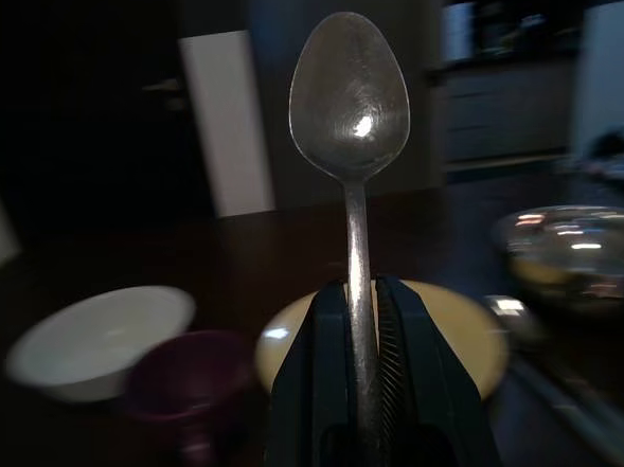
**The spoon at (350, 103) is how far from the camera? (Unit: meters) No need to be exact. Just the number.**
0.13

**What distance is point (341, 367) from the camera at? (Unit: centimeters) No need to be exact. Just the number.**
7

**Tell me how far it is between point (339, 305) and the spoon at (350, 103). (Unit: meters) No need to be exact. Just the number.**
0.07

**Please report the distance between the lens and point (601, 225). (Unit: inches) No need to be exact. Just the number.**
18

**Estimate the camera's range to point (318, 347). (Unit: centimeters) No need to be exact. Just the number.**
8

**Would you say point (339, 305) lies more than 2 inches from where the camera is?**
Yes.

